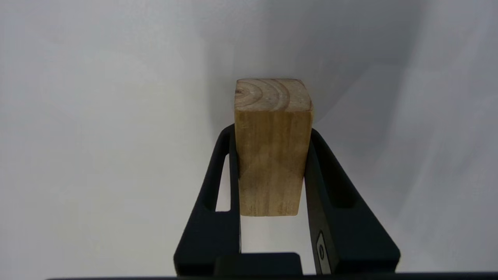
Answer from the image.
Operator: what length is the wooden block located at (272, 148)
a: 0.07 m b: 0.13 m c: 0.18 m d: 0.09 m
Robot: a
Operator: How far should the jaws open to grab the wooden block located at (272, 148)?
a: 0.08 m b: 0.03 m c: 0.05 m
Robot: b
